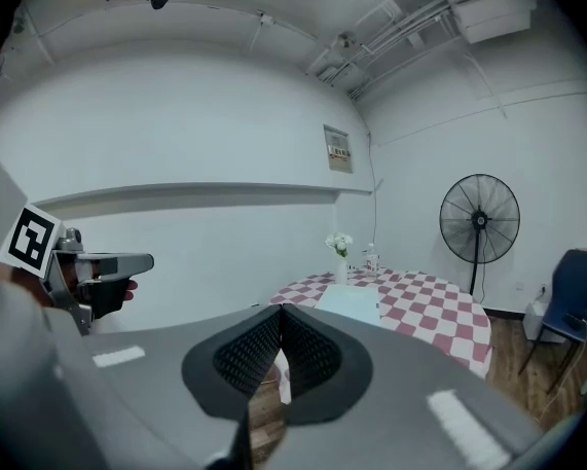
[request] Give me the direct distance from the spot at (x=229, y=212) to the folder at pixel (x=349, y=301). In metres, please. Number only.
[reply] 1.036
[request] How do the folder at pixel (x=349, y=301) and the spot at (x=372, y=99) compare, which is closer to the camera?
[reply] folder at pixel (x=349, y=301)
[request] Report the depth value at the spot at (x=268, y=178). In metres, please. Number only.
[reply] 1.172
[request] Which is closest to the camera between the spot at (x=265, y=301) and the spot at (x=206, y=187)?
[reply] spot at (x=206, y=187)
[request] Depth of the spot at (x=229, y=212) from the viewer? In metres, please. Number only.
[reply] 1.168
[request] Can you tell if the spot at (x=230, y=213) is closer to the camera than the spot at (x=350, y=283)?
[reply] No
